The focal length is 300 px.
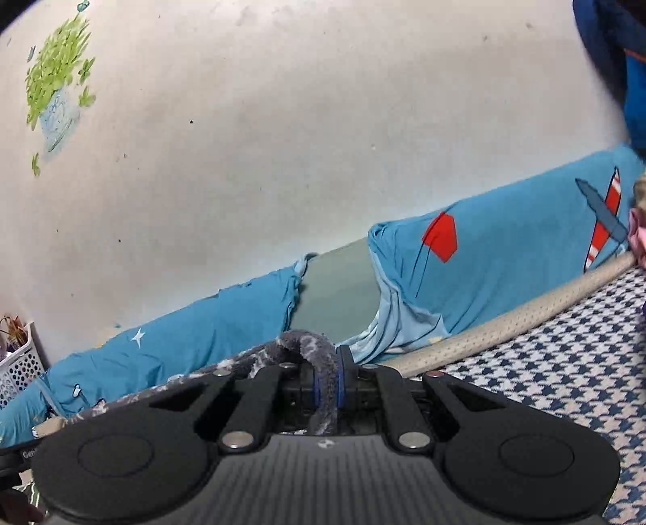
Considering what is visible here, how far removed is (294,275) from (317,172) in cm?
16.9

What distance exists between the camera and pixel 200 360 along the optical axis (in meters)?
0.452

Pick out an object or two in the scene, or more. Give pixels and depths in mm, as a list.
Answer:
- blue-and-white houndstooth cover [545,364]: 261 mm

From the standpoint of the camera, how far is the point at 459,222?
377mm

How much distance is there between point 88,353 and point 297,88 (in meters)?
0.721

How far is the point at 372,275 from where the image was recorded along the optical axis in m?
0.398

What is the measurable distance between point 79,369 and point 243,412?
30.44 inches

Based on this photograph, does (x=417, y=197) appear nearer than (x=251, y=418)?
No

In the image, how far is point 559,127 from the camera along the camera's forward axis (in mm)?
367

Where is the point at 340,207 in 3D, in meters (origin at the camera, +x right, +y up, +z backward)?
(0.025, 0.114, -0.460)

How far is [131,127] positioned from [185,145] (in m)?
0.149

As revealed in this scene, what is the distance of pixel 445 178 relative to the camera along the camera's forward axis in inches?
16.82

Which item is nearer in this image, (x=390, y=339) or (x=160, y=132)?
(x=390, y=339)

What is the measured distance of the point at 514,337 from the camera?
0.331m

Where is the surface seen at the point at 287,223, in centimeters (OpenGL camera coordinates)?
(-5.9, 9.2, -47.6)

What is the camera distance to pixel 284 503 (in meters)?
0.040

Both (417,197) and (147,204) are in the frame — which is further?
(147,204)

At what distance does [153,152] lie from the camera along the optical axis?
0.461 m
